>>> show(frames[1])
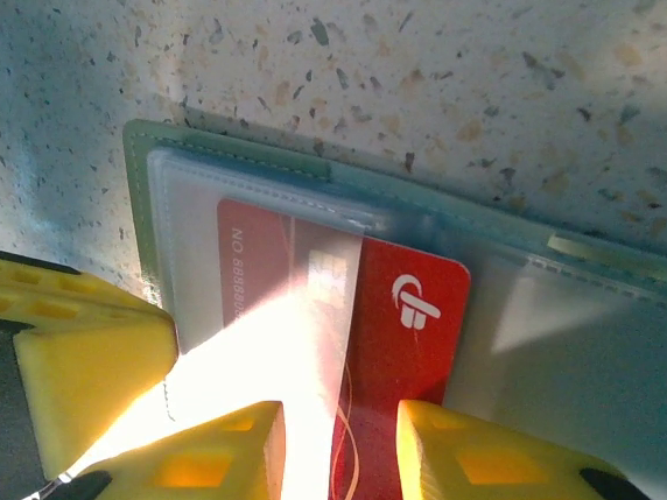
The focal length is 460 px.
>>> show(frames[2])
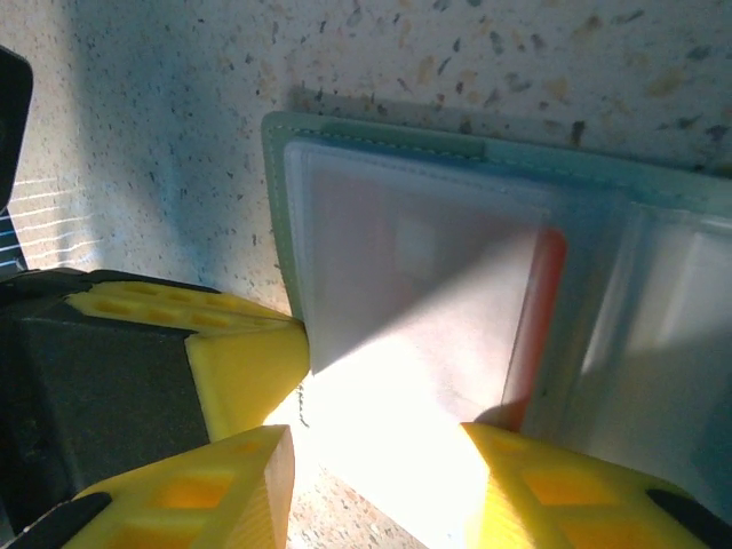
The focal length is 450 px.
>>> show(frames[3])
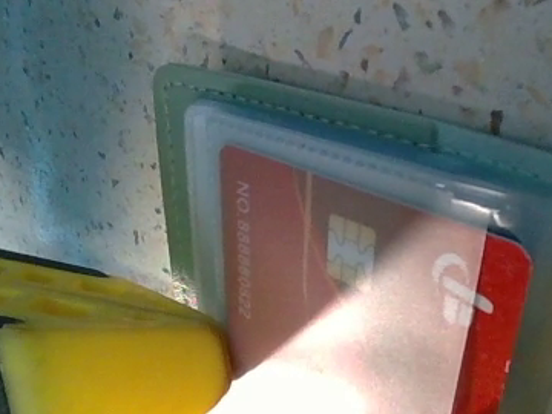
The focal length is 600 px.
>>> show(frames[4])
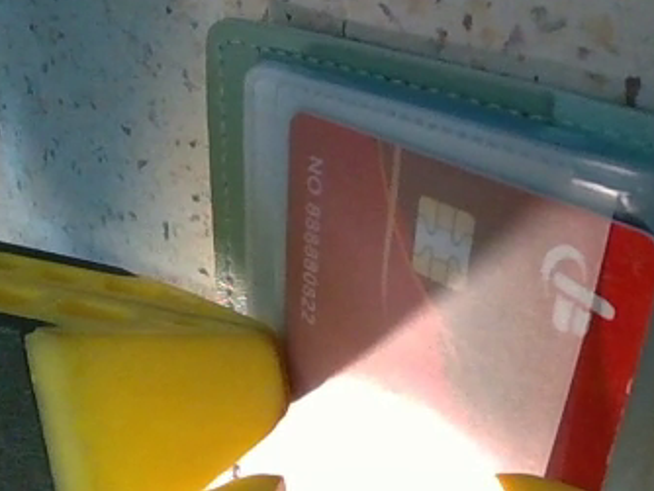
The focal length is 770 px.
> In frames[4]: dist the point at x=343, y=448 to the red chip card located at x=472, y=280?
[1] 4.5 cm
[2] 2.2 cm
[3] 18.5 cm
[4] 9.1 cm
1
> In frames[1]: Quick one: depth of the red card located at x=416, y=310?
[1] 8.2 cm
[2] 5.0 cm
1
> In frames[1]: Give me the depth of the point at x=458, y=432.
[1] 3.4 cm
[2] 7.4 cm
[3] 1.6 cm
2
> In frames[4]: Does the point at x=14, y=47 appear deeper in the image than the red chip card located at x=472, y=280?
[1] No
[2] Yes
2
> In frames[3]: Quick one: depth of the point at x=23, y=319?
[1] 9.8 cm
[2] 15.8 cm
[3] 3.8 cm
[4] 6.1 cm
1
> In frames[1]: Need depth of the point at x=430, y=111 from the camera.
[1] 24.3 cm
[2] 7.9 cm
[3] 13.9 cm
2
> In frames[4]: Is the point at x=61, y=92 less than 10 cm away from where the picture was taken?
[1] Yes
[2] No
2
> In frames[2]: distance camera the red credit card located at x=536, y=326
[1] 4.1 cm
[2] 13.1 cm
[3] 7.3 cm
3
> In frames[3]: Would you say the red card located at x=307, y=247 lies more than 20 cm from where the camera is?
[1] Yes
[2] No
2
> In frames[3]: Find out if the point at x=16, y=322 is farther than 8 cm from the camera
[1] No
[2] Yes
2
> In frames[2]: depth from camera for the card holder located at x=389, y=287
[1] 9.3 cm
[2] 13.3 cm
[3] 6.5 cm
1
